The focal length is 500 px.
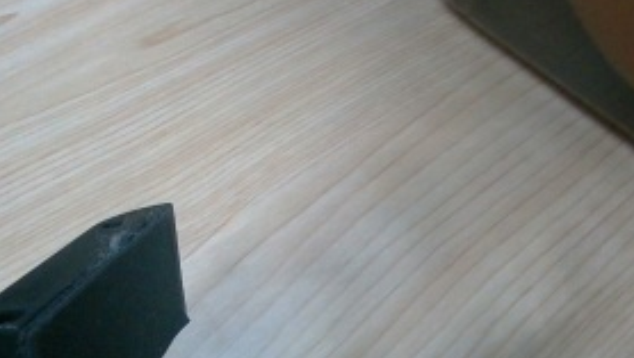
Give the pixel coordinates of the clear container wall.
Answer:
[621,108]

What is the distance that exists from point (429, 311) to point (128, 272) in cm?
8.7

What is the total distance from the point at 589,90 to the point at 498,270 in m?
0.073

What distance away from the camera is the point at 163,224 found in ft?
0.286

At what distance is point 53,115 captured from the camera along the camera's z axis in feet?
0.641

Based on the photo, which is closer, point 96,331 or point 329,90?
point 96,331

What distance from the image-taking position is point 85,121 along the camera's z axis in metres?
0.192

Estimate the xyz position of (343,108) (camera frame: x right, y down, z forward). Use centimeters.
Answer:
(1.0, -2.5, 18.1)

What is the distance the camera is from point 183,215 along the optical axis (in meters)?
0.164

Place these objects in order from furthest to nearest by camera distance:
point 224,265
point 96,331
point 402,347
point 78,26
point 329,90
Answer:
point 78,26 → point 329,90 → point 224,265 → point 402,347 → point 96,331

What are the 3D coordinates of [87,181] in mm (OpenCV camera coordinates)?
(-77, 1, 176)

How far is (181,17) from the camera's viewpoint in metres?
0.218

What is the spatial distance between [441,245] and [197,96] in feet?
0.348

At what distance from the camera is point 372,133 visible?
17.3 cm

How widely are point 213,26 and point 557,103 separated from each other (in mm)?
139

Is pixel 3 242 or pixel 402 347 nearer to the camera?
pixel 402 347

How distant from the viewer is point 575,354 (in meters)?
0.124

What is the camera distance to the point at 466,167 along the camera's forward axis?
0.528 ft
